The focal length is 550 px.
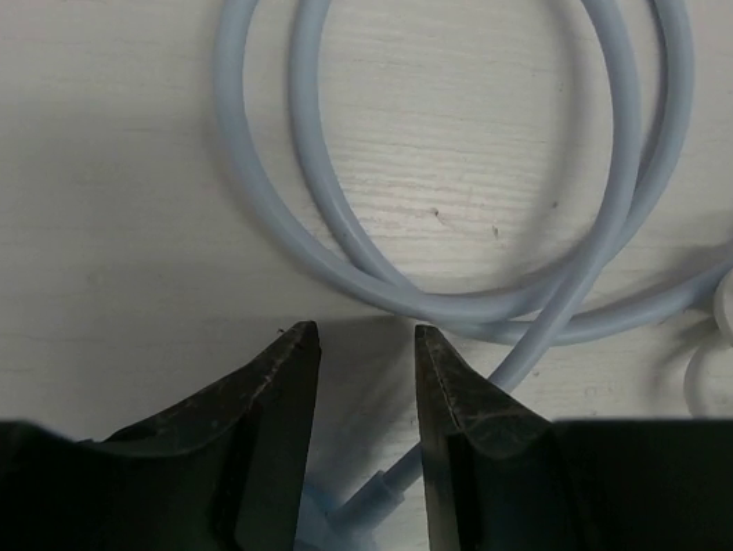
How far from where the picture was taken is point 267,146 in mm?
141

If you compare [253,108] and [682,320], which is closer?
[253,108]

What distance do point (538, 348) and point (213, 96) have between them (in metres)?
0.10

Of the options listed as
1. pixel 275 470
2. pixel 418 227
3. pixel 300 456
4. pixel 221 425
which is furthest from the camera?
pixel 418 227

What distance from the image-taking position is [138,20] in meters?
0.13

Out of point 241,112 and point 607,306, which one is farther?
point 607,306

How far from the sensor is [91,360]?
141 mm

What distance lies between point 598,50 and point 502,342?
0.09 m

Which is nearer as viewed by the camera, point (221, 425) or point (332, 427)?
point (221, 425)

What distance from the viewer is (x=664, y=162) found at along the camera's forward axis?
0.521 ft

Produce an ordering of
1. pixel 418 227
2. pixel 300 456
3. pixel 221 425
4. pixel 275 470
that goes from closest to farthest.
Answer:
pixel 221 425 → pixel 275 470 → pixel 300 456 → pixel 418 227

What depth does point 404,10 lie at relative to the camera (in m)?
0.14

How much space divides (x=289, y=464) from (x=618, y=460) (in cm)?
9.6

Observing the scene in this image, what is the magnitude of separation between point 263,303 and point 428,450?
0.06m

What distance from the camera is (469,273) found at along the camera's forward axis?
156 millimetres

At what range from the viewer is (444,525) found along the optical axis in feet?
0.29

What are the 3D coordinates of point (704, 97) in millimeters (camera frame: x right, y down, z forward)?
(105, -55, 163)

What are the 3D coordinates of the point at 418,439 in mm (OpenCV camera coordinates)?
(15, 48, 160)

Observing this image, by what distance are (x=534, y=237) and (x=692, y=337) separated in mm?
66

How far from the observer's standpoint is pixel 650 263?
16.7 cm

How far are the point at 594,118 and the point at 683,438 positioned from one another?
0.477ft

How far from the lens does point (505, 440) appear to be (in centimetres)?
7.0

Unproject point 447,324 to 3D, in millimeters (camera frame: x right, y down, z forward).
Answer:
(23, 14, 154)
